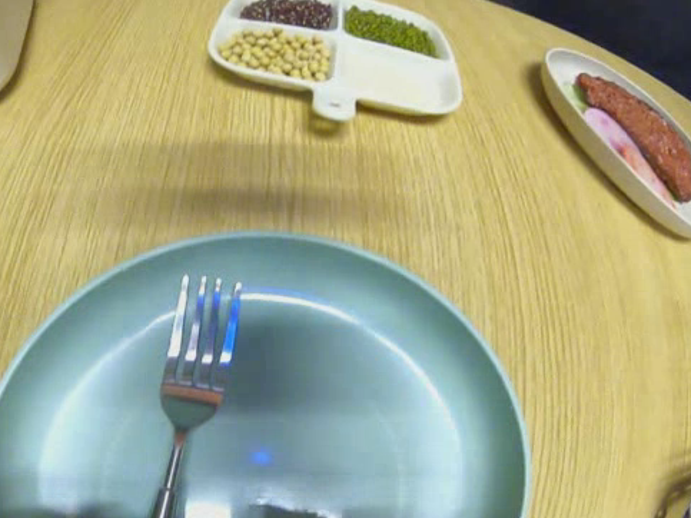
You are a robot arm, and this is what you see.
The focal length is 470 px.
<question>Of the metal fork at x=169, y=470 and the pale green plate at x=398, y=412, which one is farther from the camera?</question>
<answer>The pale green plate</answer>
